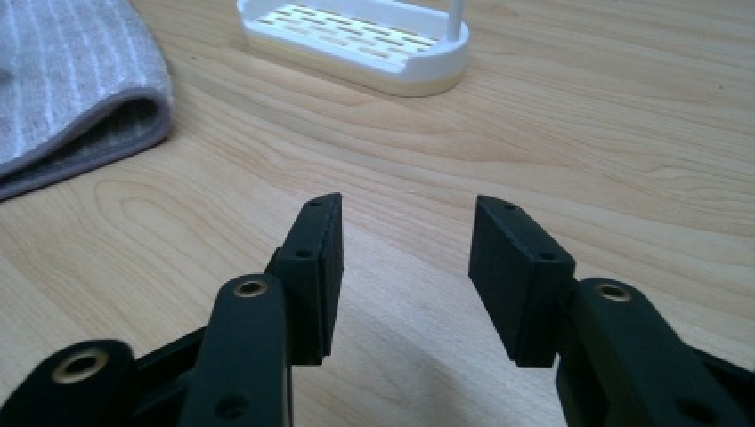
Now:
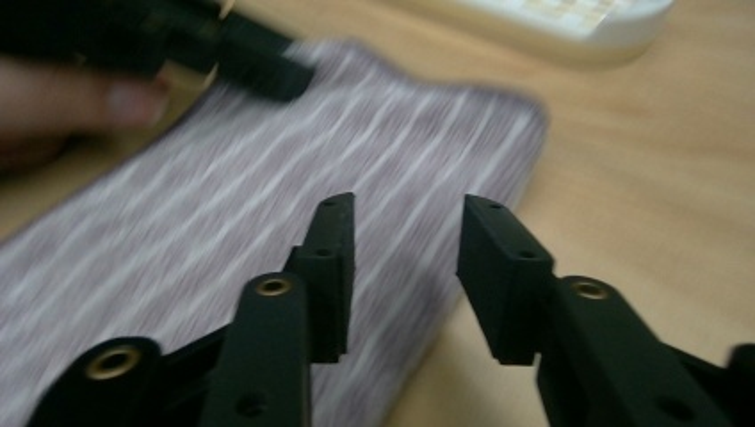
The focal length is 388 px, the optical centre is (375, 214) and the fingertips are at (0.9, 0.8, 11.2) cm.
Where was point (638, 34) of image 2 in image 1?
[441, 69]
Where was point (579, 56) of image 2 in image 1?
[399, 87]
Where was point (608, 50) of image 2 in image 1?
[419, 82]
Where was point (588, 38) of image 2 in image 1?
[401, 72]
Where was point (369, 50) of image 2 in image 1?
[230, 91]
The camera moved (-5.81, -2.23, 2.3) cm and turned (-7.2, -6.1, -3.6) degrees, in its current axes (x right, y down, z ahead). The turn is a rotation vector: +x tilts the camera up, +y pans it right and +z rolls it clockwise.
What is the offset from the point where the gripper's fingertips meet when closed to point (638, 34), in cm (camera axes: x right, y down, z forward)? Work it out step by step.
Same point in image 1: (441, 69)
Lens distortion: small
Without the rotation = (441, 69) rotated by (7.2, 6.1, 3.6) degrees = (501, 12)
Shift in x = 501 - 638 = -137 px
Pixels from centre = 501 - 375 = 126 px
Depth = (focal length * move right - pixels from centre * move ahead) / shift = (388 * (-5.81) - 126 * 2.3) / (-137) = (-2254.28 - 289.8) / (-137) = -2544.08 / (-137) = 18.6 cm
Right of the camera ~ 12.8 cm
Down from the camera ~ -8.7 cm
Offset = (right, down, depth) - fingertips = (12.8, -8.7, 18.6) - (0.9, 0.8, 11.2) = (11.9, -9.5, 7.4) cm
Would closing now pinch that exact spot? no
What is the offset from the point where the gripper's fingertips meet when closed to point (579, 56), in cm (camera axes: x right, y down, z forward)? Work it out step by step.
Same point in image 1: (399, 87)
Lens distortion: small
Without the rotation = (399, 87) rotated by (7.2, 6.1, 3.6) degrees = (453, 31)
Shift in x = 453 - 579 = -126 px
Pixels from centre = 453 - 375 = 78 px
Depth = (focal length * move right - pixels from centre * move ahead) / shift = (388 * (-5.81) - 78 * 2.3) / (-126) = (-2254.28 - 179.4) / (-126) = -2433.68 / (-126) = 19.3 cm
Right of the camera ~ 10.2 cm
Down from the camera ~ -8.0 cm
Offset = (right, down, depth) - fingertips = (10.2, -8.0, 19.3) - (0.9, 0.8, 11.2) = (9.3, -8.8, 8.1) cm
Would closing now pinch that exact spot? no
